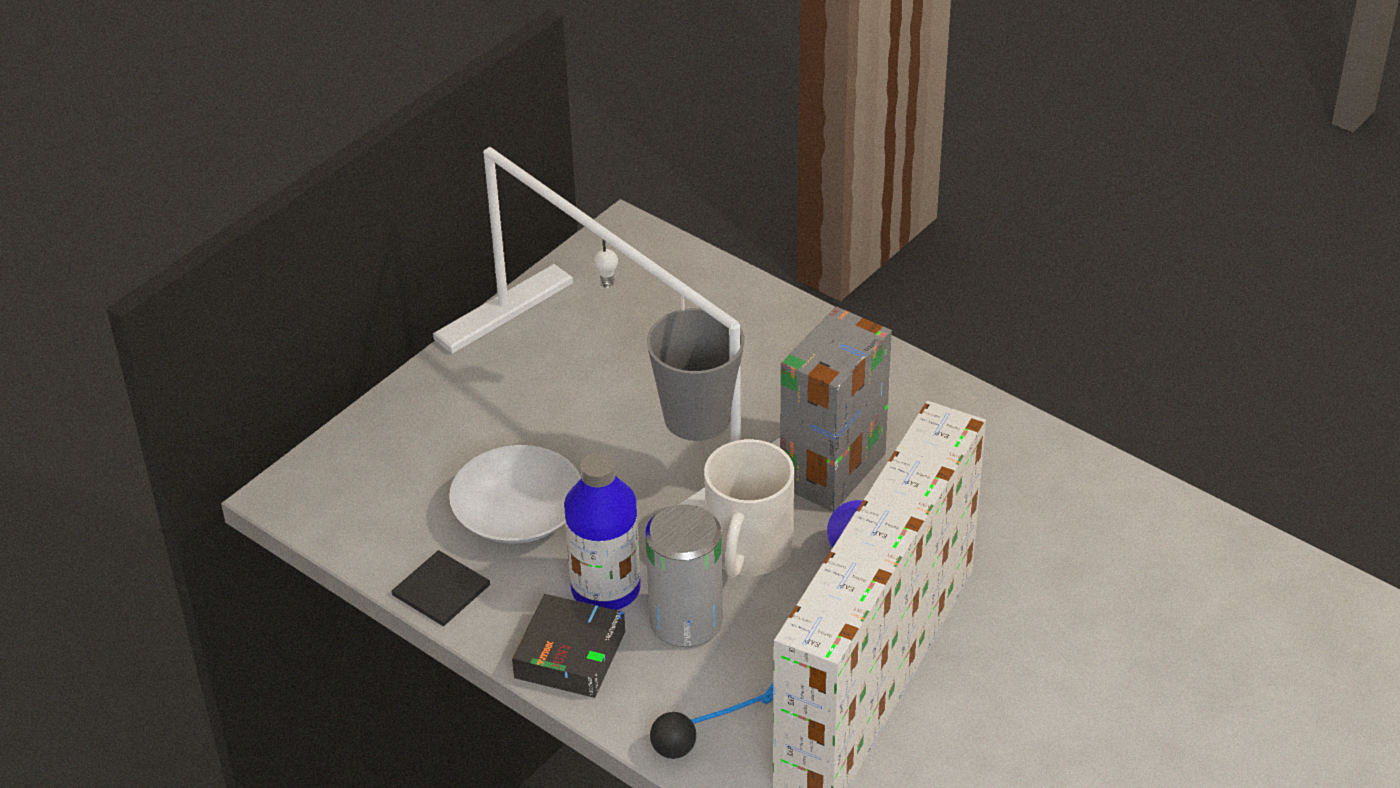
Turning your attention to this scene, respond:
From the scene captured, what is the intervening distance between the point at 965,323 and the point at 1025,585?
168.6cm

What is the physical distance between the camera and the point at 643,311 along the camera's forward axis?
2454mm

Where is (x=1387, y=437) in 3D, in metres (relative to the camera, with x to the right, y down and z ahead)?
(1.047, 0.066, 3.616)

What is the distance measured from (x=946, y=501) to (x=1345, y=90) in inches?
94.09

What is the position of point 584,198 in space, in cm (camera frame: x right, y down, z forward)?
(-19.8, -33.6, 407.7)

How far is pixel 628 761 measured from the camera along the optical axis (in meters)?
2.028

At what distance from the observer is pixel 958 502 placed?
6.718ft

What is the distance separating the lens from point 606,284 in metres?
2.253

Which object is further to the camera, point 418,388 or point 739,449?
point 418,388

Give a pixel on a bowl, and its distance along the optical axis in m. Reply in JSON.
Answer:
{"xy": [513, 493], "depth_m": 2.259}

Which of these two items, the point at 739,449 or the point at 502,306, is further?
the point at 502,306

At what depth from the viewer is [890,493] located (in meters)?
1.983

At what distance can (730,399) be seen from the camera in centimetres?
217.0

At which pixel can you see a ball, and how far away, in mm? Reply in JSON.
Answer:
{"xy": [673, 735], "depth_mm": 2003}

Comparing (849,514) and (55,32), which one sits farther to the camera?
(55,32)

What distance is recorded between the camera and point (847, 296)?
12.721 feet

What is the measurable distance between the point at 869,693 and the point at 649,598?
240 mm

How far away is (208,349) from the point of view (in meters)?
2.274

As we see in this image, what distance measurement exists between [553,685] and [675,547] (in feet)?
0.556
